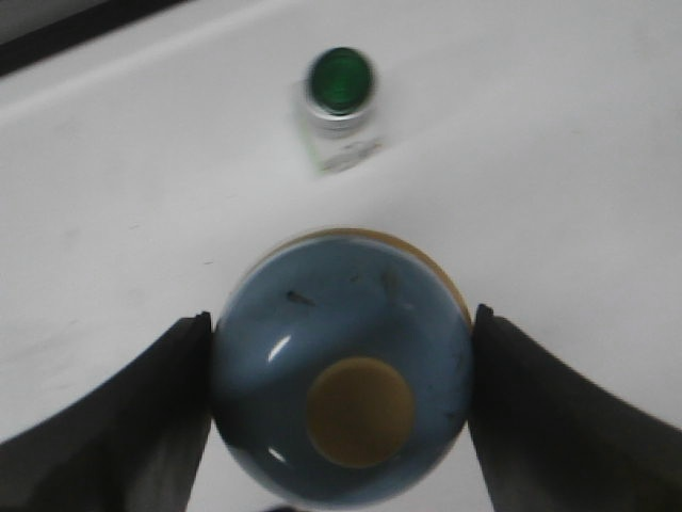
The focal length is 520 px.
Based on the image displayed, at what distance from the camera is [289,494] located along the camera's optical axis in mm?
100

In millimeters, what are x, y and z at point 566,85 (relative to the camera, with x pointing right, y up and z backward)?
(120, 79, -283)

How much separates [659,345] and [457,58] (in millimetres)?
179

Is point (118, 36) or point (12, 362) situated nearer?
point (12, 362)

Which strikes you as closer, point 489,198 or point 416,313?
point 416,313

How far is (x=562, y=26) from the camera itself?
0.29m

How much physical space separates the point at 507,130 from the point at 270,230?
0.14 m

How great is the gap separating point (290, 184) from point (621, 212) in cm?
17.3

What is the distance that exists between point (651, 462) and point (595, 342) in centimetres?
22.0

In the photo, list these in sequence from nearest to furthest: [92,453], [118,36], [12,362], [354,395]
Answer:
1. [92,453]
2. [354,395]
3. [12,362]
4. [118,36]

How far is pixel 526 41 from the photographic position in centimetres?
28.4

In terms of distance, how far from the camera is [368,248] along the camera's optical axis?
0.343 feet

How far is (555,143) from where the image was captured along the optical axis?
278 mm

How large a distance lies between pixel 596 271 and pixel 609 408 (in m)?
0.21

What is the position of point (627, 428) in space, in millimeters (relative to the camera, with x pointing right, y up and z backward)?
(39, -27, -72)

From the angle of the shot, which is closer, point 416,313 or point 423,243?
point 416,313

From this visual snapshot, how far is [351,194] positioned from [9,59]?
0.18m

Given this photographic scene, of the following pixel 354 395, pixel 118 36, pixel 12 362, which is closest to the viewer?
pixel 354 395

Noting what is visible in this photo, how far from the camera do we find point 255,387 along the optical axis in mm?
96

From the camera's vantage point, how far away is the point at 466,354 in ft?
0.35

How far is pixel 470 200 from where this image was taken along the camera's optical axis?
0.27 m

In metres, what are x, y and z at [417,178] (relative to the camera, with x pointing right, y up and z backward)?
(0.039, 0.028, -0.270)

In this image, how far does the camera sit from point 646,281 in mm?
270
